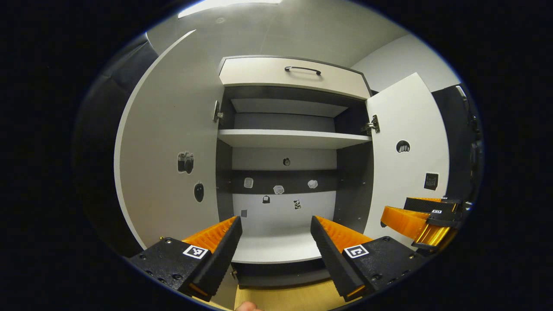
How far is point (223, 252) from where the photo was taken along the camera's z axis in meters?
0.07

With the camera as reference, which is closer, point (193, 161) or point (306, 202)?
point (193, 161)

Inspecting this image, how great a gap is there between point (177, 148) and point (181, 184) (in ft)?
0.19

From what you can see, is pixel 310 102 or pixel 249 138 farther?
pixel 310 102

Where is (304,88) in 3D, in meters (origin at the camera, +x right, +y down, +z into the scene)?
(0.082, -0.229, 0.356)

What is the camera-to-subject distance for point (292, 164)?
60.2 centimetres

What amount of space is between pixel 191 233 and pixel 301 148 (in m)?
0.54

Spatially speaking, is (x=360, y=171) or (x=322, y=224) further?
(x=360, y=171)

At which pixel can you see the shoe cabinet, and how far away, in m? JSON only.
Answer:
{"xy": [285, 172], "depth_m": 0.597}

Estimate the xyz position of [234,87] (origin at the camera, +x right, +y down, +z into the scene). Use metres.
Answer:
(-0.120, -0.227, 0.335)

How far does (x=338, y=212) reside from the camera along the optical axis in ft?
1.83

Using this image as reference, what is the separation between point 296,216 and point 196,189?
1.699 ft

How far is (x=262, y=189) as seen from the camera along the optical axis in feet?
1.91

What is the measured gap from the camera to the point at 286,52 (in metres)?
1.14

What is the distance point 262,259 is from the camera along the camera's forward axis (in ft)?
1.07

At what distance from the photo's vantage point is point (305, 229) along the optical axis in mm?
559

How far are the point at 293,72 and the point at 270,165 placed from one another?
421mm

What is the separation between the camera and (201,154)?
0.772 feet
